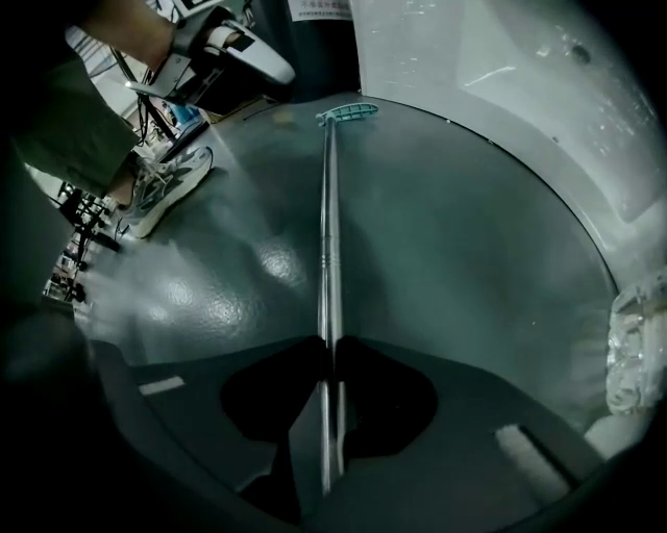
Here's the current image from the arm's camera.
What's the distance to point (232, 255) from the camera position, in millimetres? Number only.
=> 172
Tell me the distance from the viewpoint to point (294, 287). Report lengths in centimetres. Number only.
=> 14.4
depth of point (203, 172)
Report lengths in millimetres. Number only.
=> 261
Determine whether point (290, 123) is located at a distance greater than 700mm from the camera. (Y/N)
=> N
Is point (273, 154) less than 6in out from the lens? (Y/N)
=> N
